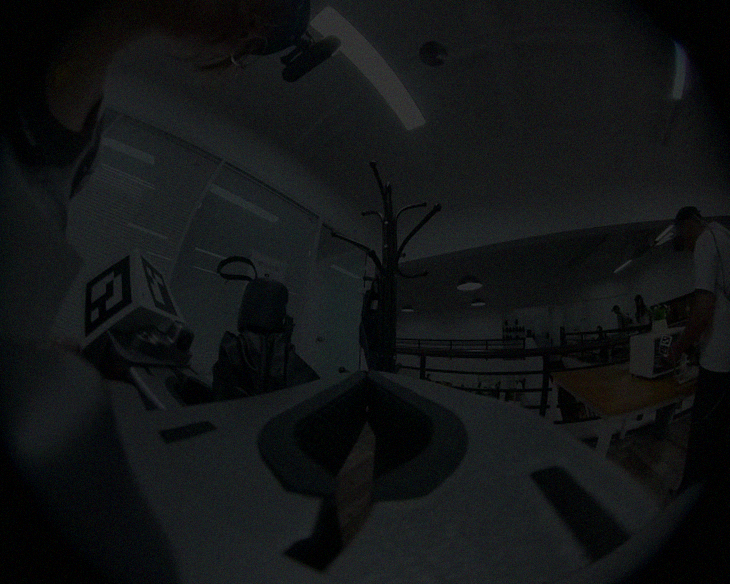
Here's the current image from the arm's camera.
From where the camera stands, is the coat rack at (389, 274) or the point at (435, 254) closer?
the coat rack at (389, 274)
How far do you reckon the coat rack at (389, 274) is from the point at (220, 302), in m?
1.24 m
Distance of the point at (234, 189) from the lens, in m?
1.11 m
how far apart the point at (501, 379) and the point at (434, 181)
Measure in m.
5.56 m
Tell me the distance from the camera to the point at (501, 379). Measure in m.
4.02 m
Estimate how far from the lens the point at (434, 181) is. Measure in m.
2.29 m
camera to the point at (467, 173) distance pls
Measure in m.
1.98 m
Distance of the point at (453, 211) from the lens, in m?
2.08 m
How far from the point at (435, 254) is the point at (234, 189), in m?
2.26 m
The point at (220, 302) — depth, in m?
1.02 m
